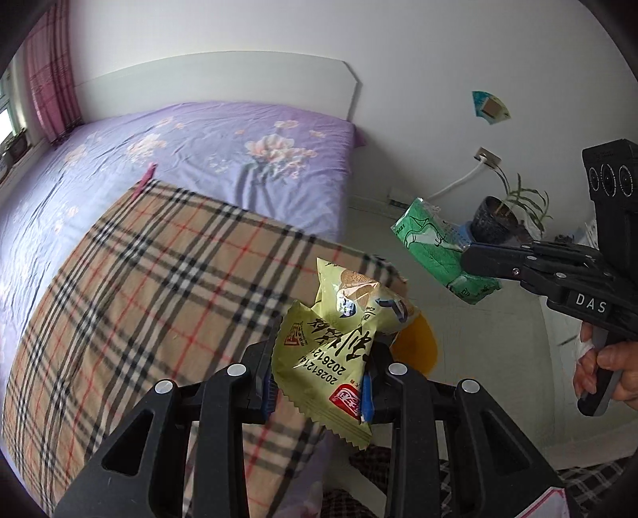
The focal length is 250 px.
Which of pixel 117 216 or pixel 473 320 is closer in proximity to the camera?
pixel 117 216

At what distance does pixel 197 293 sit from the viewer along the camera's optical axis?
8.05 inches

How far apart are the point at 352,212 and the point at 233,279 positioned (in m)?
1.21

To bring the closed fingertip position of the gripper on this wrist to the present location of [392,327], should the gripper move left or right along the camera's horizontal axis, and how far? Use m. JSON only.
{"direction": "right", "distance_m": 0.029}

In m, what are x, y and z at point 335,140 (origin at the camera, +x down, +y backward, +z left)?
(-0.449, -0.827, -0.067)

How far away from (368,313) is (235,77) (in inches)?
46.57

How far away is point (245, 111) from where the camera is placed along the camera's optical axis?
88.9 cm

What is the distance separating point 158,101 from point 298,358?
1455mm

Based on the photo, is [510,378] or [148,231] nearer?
[148,231]

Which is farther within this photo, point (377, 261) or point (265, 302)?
point (377, 261)

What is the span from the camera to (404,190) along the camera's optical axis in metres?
1.24

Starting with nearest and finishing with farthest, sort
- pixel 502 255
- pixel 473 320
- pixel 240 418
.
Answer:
pixel 240 418
pixel 502 255
pixel 473 320

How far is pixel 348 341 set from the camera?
0.08 m

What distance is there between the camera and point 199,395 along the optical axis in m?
0.07

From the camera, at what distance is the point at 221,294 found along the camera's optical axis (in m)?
0.21

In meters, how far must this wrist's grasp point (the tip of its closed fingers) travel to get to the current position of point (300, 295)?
0.08

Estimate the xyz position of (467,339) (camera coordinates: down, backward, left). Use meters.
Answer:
(0.387, -1.024, -0.749)

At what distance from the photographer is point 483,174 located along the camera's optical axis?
1038mm

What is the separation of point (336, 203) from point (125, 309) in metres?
0.57

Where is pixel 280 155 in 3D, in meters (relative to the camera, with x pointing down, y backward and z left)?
(-0.359, -0.760, 0.125)

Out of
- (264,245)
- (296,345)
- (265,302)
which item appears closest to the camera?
(296,345)

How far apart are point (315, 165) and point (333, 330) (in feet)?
2.35

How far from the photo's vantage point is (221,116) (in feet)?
2.85

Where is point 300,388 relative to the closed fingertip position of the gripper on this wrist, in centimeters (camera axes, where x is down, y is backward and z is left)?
(1.1, 5.0, 0.6)

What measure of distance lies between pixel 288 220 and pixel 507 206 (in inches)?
46.55

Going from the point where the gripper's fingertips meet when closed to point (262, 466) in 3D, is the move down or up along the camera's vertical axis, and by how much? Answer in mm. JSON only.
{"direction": "down", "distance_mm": 113}

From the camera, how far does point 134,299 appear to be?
0.19m
